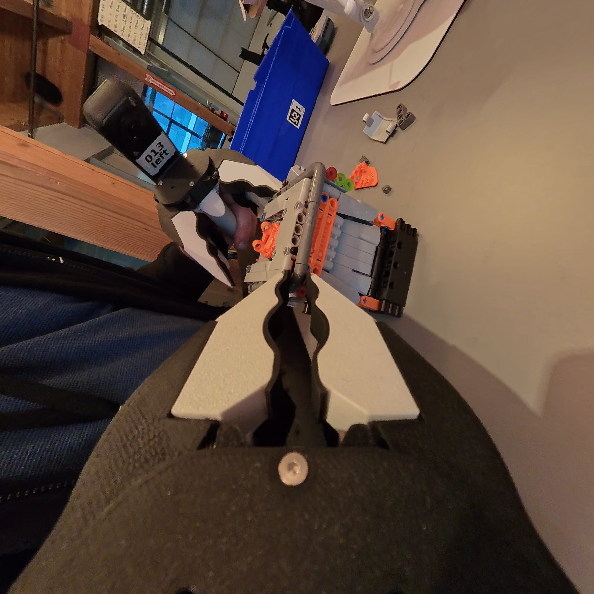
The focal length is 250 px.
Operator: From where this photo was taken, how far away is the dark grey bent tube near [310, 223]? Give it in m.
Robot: 0.151
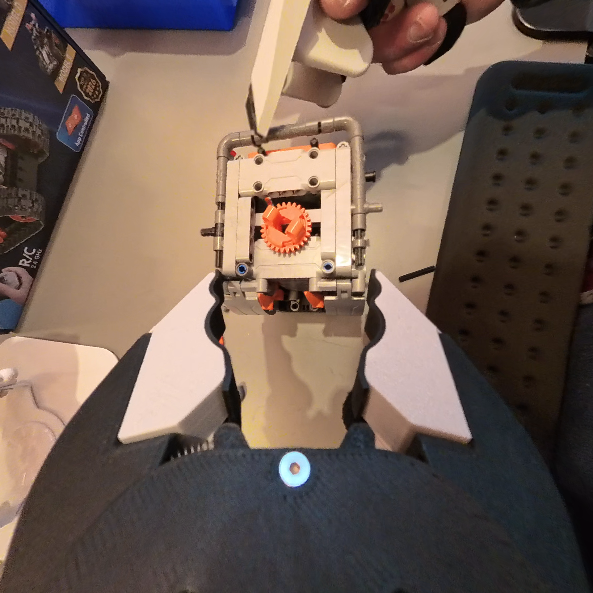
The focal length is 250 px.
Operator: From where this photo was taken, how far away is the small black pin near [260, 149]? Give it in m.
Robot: 0.148
